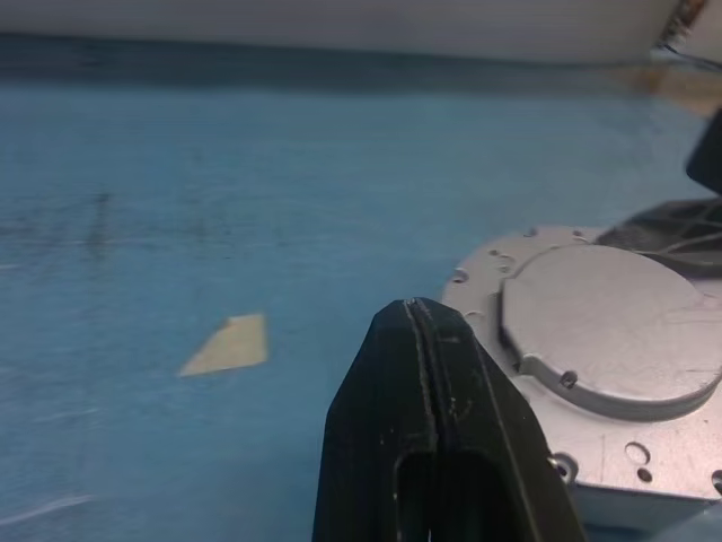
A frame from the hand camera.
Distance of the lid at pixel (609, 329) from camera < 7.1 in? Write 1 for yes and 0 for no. 1
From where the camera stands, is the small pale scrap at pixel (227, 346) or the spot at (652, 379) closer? The spot at (652, 379)
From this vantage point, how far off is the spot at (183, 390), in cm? 14.6 cm
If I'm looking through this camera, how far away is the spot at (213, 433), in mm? 136 mm
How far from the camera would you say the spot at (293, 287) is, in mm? 195 mm
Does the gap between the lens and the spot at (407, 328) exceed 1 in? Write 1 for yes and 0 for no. 1
